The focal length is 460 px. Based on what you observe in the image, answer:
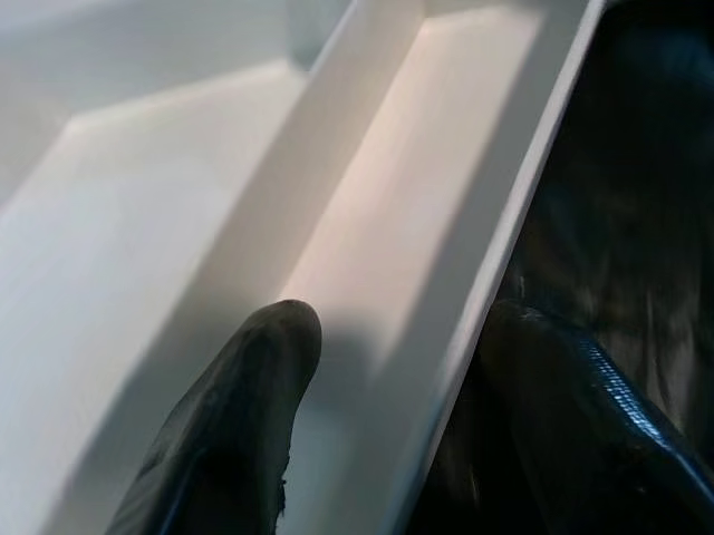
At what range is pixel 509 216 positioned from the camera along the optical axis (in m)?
0.103

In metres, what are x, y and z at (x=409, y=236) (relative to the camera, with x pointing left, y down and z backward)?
(-0.014, -0.009, -0.131)

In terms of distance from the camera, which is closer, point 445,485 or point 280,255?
point 445,485

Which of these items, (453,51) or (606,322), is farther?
(453,51)

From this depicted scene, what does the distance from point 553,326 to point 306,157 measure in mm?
85

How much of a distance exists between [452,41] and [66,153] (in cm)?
19.5

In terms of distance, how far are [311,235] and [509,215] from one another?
61 millimetres

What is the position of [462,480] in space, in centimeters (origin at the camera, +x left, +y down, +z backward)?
(-1.9, 4.0, -8.6)

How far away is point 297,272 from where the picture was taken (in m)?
0.135

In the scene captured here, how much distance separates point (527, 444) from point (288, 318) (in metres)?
0.049

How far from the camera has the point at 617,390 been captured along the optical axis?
6.5cm

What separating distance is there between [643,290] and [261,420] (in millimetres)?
86

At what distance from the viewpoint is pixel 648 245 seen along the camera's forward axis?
10.4 centimetres

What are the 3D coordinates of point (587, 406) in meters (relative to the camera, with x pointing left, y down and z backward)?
(-0.033, 0.020, -0.066)

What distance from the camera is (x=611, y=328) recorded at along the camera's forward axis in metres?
0.096

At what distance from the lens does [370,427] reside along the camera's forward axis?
0.330 ft

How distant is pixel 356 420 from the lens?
104mm

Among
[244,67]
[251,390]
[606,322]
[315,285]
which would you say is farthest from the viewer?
[244,67]

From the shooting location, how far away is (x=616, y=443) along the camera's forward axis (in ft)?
0.200

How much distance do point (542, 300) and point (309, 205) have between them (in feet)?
0.242

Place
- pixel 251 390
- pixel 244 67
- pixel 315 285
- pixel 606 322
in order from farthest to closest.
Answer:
pixel 244 67 > pixel 315 285 > pixel 606 322 > pixel 251 390

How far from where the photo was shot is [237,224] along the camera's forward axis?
116 millimetres

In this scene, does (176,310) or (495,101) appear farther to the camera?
(495,101)
